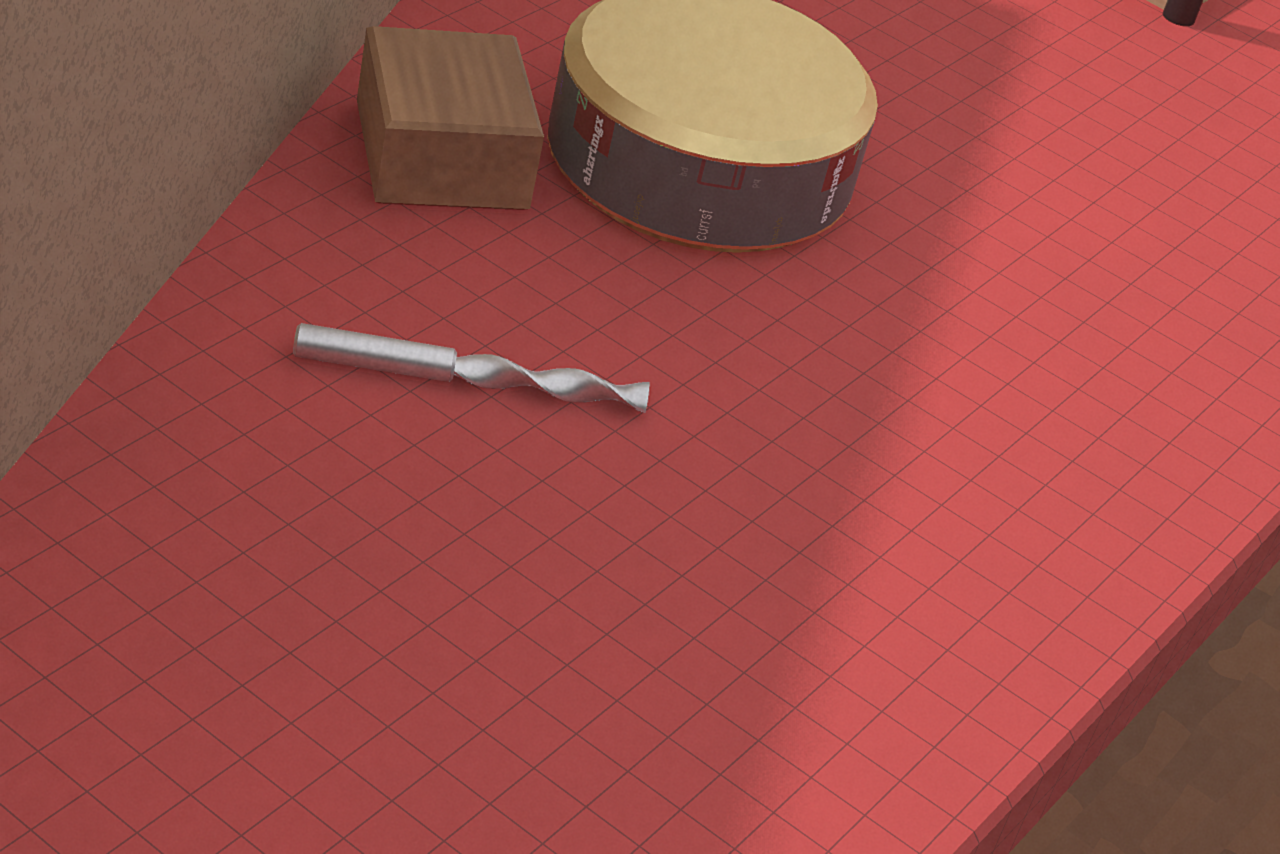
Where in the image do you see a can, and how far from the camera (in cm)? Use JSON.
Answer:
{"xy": [711, 120], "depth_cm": 59.7}

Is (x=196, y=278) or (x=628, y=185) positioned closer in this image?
(x=196, y=278)

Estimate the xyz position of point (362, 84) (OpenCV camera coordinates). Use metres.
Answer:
(-0.074, -0.091, 0.625)

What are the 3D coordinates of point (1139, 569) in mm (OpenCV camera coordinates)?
(117, 33, 549)

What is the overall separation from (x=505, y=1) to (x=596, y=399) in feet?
0.603

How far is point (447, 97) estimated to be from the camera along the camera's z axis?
0.600 metres

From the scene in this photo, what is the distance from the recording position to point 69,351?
0.514m

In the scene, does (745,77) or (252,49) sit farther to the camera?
(745,77)

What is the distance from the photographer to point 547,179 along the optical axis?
0.626 metres

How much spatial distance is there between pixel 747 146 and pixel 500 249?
0.068 m

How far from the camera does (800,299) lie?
0.606 meters

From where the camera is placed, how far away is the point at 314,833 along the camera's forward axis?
443 millimetres

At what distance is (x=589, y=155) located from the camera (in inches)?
23.98

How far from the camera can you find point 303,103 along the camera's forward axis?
623 mm

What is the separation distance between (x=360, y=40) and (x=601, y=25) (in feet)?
0.247

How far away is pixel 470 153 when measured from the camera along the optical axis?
0.596 metres

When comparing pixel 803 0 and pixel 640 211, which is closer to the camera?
pixel 640 211

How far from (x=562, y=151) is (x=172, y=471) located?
0.520 feet
